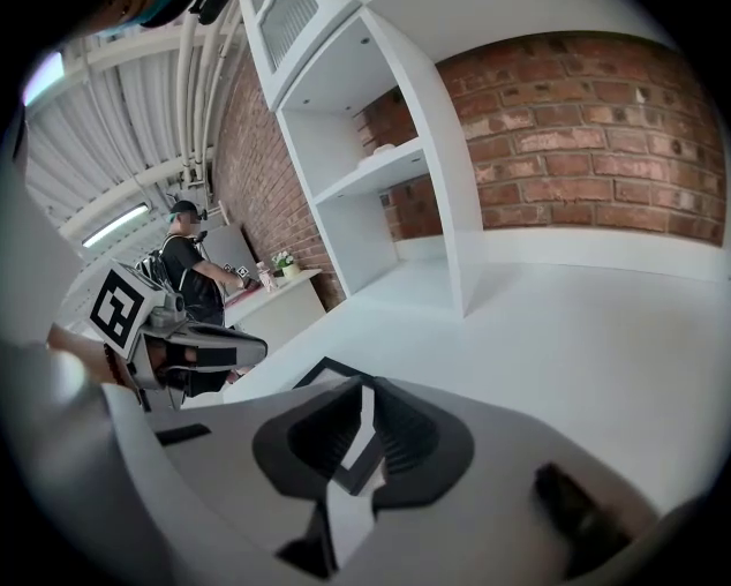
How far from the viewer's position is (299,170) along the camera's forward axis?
32.0cm

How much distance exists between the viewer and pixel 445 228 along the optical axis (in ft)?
0.66

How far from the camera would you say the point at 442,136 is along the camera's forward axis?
0.17 m

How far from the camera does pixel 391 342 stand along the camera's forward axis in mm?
266

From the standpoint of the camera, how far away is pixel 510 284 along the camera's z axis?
274 millimetres

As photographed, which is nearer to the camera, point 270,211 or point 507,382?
point 507,382

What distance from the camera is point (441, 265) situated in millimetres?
418

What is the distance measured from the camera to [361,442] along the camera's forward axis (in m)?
0.14

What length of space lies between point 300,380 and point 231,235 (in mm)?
2251

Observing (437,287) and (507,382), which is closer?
(507,382)

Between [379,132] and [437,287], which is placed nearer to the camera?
[437,287]

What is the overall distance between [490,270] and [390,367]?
1.030 feet

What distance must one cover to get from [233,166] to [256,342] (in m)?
2.08

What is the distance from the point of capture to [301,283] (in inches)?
38.33

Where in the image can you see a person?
(186,270)

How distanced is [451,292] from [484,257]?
160 millimetres

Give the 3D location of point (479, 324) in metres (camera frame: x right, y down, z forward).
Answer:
(0.167, 0.047, 0.228)

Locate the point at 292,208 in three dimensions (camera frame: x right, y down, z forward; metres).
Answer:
(-0.453, -0.522, 0.968)
